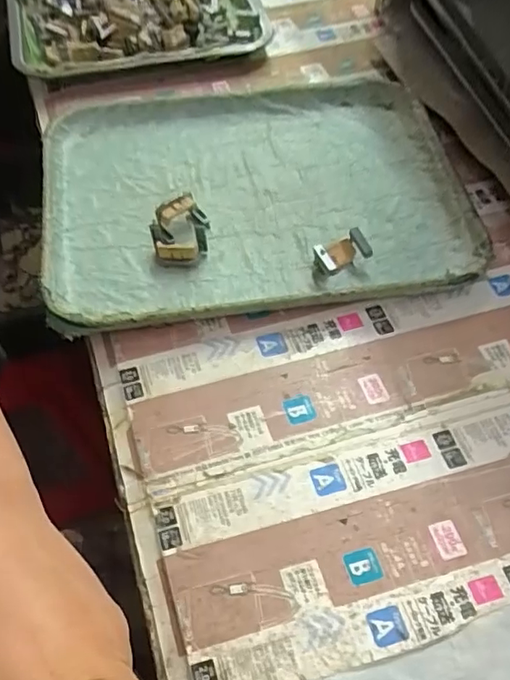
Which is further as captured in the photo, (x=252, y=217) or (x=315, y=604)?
(x=252, y=217)

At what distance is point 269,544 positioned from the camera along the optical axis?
1.019ft

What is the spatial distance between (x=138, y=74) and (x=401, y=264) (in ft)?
1.099

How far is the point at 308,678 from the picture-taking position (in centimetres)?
26.2

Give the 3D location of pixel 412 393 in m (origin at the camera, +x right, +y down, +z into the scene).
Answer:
(0.108, 0.040, 0.378)

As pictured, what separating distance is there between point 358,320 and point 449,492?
0.148 meters

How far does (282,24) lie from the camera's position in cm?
69.6

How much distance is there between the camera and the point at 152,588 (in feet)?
0.982

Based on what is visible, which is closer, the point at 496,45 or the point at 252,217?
the point at 252,217

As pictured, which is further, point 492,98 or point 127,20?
point 127,20

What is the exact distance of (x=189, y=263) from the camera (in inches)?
17.61

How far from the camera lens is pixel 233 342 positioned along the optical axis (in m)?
0.412

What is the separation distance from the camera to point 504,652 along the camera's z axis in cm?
26.9

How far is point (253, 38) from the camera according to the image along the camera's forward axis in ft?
2.084

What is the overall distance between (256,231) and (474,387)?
0.703 ft

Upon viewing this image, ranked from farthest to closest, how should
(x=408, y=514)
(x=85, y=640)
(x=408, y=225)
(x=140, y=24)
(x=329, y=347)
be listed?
1. (x=140, y=24)
2. (x=408, y=225)
3. (x=329, y=347)
4. (x=408, y=514)
5. (x=85, y=640)

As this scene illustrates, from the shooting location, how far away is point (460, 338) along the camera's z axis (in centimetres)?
41.5

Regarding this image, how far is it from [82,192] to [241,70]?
237mm

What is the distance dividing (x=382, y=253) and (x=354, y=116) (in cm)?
16.8

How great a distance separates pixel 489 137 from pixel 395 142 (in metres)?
0.078

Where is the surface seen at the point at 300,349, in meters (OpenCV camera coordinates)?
(0.033, 0.011, 0.407)

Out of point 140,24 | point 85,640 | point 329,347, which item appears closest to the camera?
point 85,640

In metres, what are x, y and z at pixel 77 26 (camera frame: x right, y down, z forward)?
(-0.185, -0.309, 0.651)
